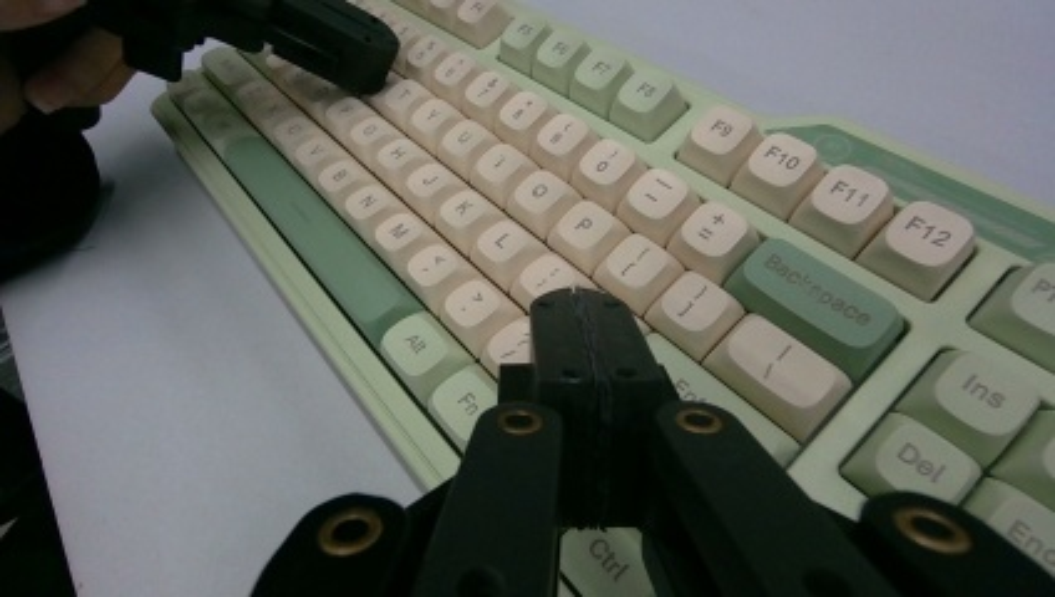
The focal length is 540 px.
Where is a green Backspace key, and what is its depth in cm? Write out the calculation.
Location: (812, 299)
Edges: (796, 333), (835, 273)
Apparent span = √((835 - 796)² + (333 - 273)²) = 72 px
True span ≈ 1.7 cm
Distance = focal length · true span / apparent span = 540 · 1.7 / 72 = 12.8 cm
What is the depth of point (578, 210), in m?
0.154
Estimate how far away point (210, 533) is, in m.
0.156
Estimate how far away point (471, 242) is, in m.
0.160
